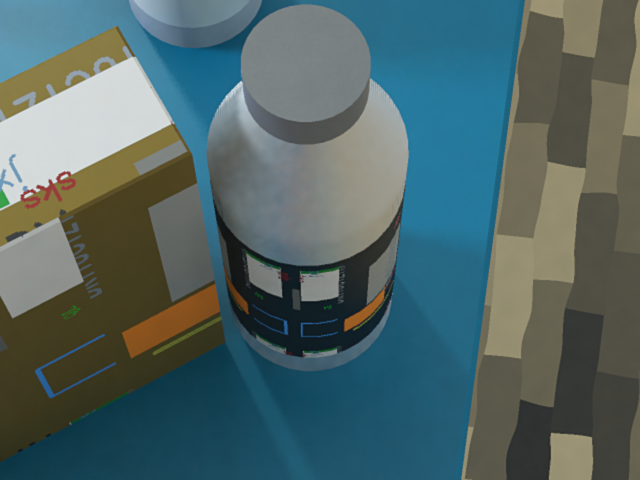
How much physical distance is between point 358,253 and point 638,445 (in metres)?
0.99

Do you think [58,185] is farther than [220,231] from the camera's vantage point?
No

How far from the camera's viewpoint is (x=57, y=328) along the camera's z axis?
46.5 centimetres

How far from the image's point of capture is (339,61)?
0.40 metres

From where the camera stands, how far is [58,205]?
16.00 inches

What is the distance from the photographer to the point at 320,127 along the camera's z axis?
0.40m

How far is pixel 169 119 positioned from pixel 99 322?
0.09 metres

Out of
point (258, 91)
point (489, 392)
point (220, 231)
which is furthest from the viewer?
point (489, 392)

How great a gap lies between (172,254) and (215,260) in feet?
0.33

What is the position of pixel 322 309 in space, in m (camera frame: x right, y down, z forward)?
(0.001, 0.020, 0.493)

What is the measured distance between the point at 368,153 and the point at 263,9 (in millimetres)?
178

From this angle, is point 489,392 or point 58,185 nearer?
point 58,185

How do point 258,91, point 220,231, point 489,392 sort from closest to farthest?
point 258,91, point 220,231, point 489,392

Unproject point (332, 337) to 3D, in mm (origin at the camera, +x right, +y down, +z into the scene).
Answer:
(4, 29, 520)

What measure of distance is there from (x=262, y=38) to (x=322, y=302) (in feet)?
0.34

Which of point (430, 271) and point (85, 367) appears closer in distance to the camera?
point (85, 367)

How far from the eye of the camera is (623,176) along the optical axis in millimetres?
1484

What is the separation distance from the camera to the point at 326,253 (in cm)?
45.1

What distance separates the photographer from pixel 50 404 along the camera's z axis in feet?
1.70

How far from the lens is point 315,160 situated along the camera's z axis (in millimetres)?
420

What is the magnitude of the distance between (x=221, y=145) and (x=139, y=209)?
0.098 feet

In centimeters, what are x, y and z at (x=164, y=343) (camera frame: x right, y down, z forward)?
(-4.6, 3.1, 52.3)

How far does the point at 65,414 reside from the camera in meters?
0.53
